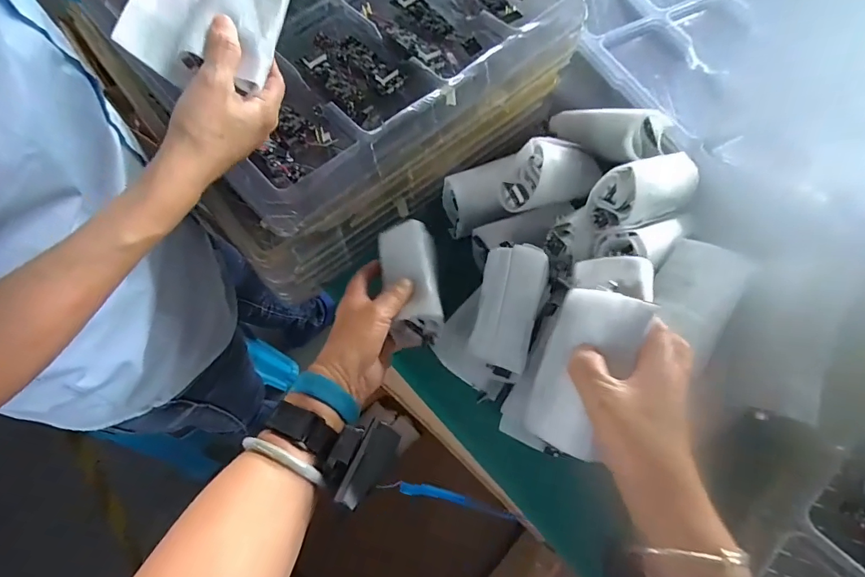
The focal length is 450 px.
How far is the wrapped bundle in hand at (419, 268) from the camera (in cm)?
43.9
